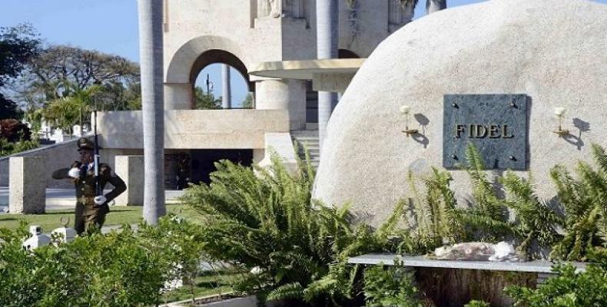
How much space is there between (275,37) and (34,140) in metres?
16.1

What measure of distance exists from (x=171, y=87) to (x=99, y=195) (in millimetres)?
24329

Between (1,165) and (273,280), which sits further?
(1,165)

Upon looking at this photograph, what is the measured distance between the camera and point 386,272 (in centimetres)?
805

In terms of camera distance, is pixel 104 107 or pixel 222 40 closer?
pixel 222 40

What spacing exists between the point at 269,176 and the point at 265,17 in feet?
80.9

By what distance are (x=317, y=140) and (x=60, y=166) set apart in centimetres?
1139

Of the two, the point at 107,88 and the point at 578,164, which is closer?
the point at 578,164

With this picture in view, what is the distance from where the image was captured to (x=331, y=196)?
32.6 feet

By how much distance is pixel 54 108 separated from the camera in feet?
153

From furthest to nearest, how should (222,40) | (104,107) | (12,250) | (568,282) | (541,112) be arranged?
(104,107) → (222,40) → (541,112) → (12,250) → (568,282)

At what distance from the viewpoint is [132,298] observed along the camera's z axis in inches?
301

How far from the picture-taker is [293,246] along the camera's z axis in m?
9.30

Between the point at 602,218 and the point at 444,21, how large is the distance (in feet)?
8.65

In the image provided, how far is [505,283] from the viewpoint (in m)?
9.00

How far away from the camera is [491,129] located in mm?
9430

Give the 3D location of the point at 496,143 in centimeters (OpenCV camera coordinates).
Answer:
(188, -9, 939)

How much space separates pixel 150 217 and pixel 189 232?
5.24 m

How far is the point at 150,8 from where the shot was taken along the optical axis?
14.0 metres

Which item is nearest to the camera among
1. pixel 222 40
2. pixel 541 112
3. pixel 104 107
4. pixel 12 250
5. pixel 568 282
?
pixel 568 282

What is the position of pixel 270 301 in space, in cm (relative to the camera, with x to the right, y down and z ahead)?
(-33, 149, 972)

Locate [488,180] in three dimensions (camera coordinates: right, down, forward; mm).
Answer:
(1799, 266, 9383)

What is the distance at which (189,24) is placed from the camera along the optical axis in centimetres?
3541
